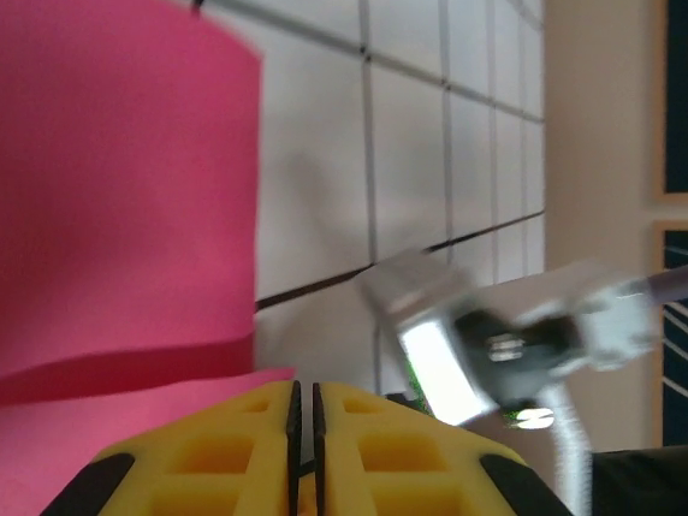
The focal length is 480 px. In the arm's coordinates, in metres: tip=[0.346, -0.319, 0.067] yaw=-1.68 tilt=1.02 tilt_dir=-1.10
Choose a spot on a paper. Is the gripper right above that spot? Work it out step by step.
Paper: pixel (75, 179)
Where the gripper would land: (136, 360)
Offset right in the image: about -0.017 m
Offset up in the image: about 0.046 m
Image right, in the arm's axes = (cos(yaw), sin(yaw)) = (cos(-1.68), sin(-1.68)) = (-0.109, -0.994)
Image up, in the arm's axes = (-sin(yaw), cos(yaw)) = (0.994, -0.109)
Move = offset right * image right + offset up * image up = -0.017 * (-0.109, -0.994) + 0.046 * (0.994, -0.109) = (0.048, 0.012) m
Target = tip + move = (0.346, -0.319) + (0.048, 0.012) = (0.394, -0.307) m
Distance to move = sqrt(0.048^2 + 0.012^2) = 0.049 m
Lined up (within 0.02 m)? 0.049 >= 0.02, so no
